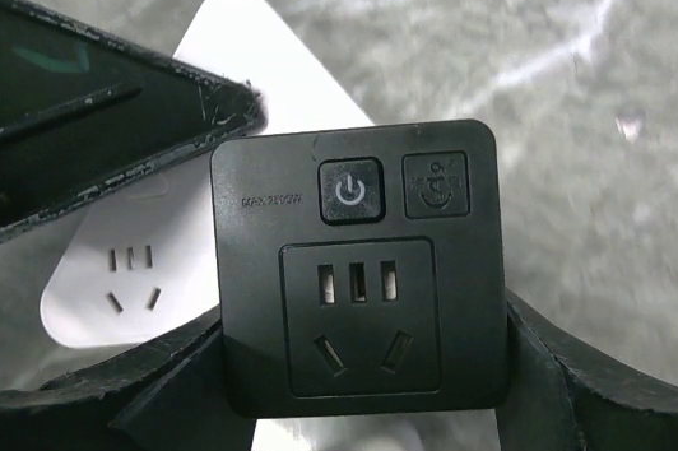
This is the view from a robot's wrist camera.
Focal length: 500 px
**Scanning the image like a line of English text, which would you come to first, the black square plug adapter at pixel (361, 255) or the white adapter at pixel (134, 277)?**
The white adapter

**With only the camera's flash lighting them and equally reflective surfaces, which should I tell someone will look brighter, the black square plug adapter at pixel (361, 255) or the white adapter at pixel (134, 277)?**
The black square plug adapter

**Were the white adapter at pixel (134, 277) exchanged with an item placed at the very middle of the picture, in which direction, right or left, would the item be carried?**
Left

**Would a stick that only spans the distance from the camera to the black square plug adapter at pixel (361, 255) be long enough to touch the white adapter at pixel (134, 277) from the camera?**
No

